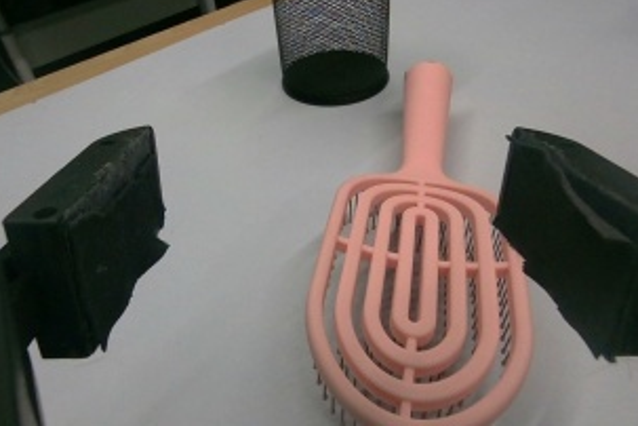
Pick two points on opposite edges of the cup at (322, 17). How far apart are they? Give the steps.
Real size ≈ 7.9 cm
Edge pixels: (274, 17), (388, 17)
Apparent size = 388 − 274 = 114 px
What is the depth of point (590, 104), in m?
0.305
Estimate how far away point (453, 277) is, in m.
0.159
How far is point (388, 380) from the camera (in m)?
0.129
